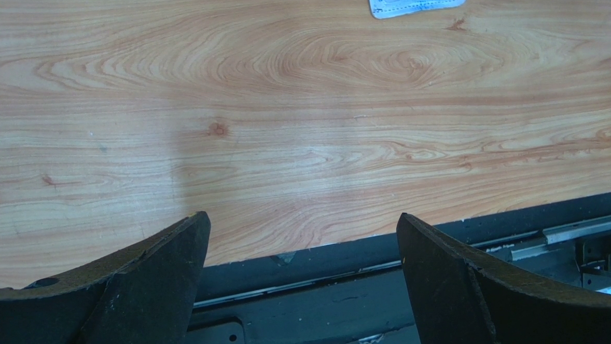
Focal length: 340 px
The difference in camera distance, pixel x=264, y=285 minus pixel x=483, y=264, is 232 millimeters.
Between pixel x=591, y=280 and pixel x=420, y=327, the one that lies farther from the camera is pixel x=591, y=280.
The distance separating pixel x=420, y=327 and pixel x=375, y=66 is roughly 256 millimeters.
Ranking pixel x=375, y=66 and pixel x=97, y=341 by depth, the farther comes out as pixel x=375, y=66.
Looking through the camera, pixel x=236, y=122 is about 287 millimeters away.
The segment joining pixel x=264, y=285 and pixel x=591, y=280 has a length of 408 millimeters.
